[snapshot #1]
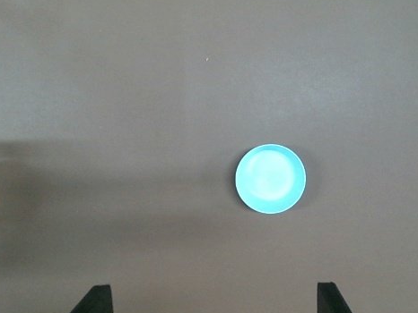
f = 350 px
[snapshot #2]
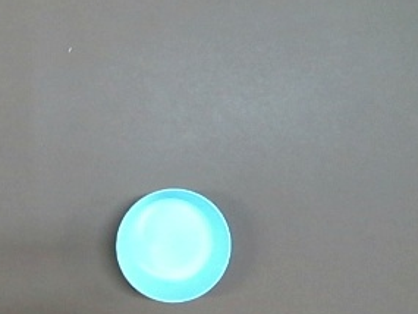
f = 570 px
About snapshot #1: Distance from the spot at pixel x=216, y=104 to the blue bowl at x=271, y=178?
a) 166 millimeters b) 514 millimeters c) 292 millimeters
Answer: a) 166 millimeters
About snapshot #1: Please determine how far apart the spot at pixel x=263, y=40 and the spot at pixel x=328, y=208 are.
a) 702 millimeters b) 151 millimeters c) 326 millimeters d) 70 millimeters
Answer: c) 326 millimeters
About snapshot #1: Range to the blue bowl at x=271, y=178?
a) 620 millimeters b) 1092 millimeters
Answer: a) 620 millimeters
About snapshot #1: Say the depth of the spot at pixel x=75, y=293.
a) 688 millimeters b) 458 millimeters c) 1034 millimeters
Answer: a) 688 millimeters
